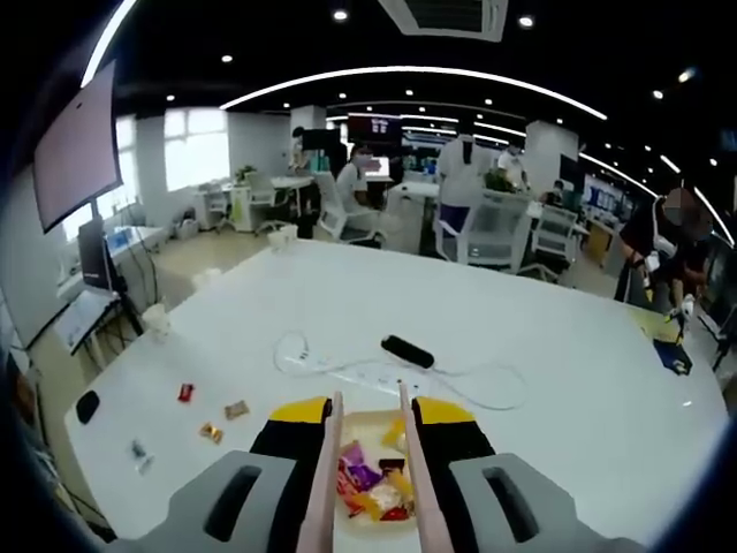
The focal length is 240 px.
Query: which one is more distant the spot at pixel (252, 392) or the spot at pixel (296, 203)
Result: the spot at pixel (296, 203)
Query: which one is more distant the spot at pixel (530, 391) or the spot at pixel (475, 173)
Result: the spot at pixel (475, 173)
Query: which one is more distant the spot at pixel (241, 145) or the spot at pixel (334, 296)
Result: the spot at pixel (241, 145)
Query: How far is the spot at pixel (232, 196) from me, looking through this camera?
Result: about 10.9 ft
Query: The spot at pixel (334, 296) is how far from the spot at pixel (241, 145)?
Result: about 18.7 ft
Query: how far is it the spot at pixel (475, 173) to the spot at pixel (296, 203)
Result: about 8.8 ft
